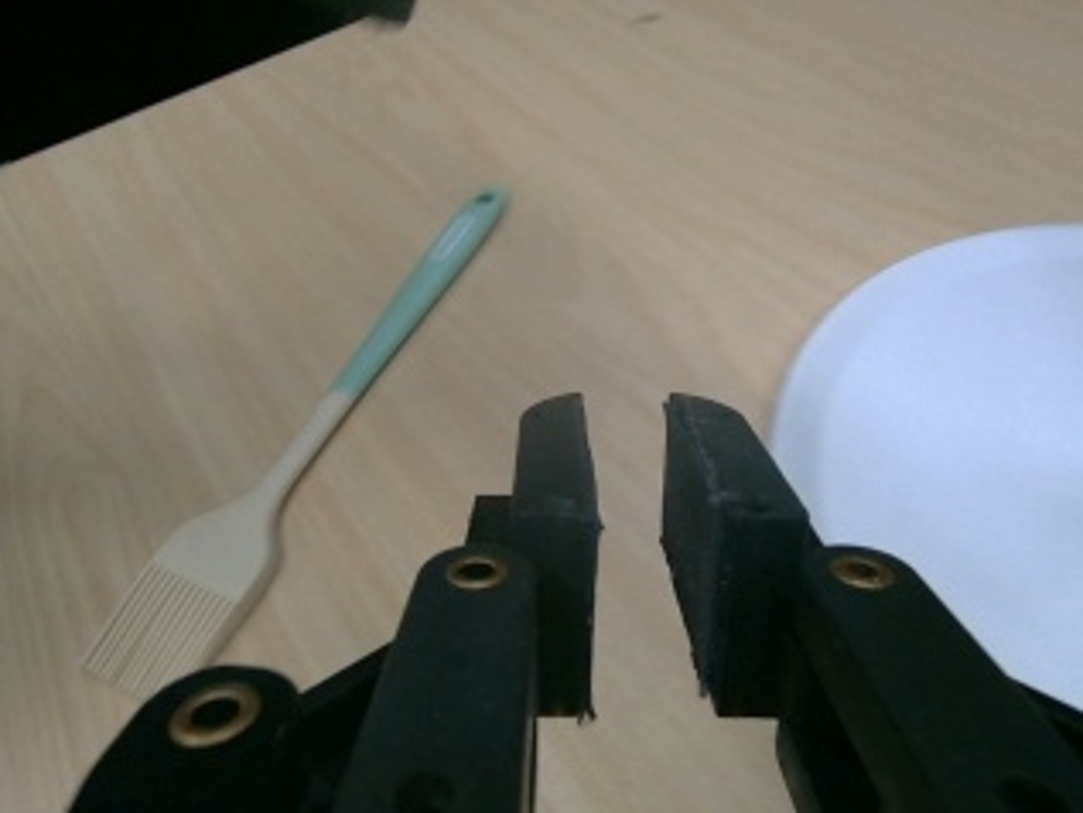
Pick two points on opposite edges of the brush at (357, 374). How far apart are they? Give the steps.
True size ≈ 20.1 cm
Opposite edges: (121, 689), (495, 192)
Size in pixels = sqrt((495 - 121)^2 + (689 - 192)^2) = 622 px
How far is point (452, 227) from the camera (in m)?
0.273
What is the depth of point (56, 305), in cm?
27.6
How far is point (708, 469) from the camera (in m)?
0.083
